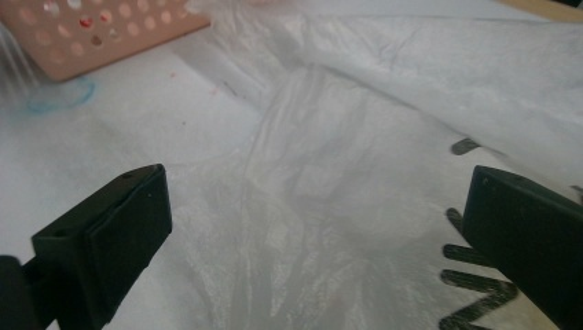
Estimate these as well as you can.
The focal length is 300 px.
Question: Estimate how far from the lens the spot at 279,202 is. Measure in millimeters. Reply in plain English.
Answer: From where the picture was taken, the spot at 279,202 is about 166 mm away.

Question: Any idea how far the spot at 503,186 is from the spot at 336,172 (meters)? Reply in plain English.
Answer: The vector from the spot at 503,186 to the spot at 336,172 has a length of 0.105 m.

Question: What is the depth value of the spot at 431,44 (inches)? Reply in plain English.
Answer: From the viewpoint of this photo, the spot at 431,44 is 9.6 in away.

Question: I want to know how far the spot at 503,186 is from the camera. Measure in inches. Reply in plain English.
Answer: From where the picture was taken, the spot at 503,186 is about 2.9 in away.

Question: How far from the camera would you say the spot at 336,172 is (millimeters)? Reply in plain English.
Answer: The spot at 336,172 appears at a camera distance of 177 mm.

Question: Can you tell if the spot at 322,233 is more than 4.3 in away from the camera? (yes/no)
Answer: Yes.

